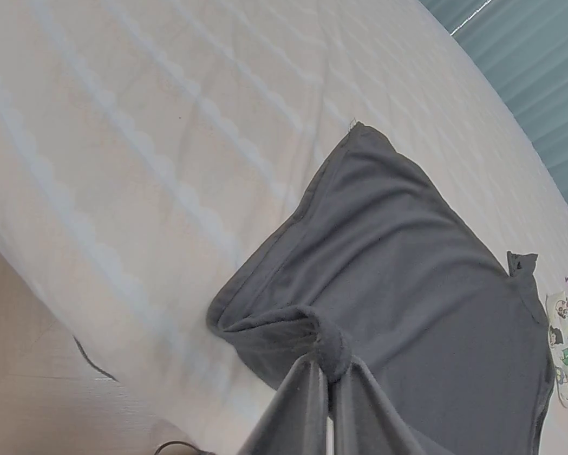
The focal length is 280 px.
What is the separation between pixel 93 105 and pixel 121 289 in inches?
6.11

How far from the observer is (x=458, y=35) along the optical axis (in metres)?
1.117

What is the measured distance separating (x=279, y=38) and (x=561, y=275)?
97.4 centimetres

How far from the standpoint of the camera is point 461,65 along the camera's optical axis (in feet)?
2.557

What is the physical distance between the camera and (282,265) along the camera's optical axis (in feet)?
0.753

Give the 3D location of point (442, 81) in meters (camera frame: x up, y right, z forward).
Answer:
(0.373, 0.392, 0.589)

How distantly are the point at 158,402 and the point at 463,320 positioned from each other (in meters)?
0.354

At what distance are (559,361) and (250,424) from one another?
27.06 inches

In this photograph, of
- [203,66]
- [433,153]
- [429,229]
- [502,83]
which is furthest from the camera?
[502,83]

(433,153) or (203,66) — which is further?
(433,153)

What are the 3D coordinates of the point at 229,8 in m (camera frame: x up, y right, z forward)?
(0.301, -0.085, 0.329)

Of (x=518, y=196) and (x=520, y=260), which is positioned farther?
(x=518, y=196)

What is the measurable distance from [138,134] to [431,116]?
1.632 ft

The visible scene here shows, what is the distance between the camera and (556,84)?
3.029 ft

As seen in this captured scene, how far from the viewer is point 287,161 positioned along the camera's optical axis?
280 millimetres

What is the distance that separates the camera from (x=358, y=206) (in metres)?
0.294

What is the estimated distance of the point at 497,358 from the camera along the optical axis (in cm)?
32.1

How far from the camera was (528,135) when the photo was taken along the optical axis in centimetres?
118.2

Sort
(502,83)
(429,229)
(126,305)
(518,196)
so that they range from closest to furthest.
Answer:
(126,305) < (429,229) < (518,196) < (502,83)

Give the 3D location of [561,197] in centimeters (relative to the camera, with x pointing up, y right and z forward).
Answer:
(12.9, 130.0, 94.0)

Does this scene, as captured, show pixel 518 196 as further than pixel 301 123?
Yes

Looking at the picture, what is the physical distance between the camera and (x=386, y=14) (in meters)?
0.611

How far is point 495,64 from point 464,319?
4.982 ft
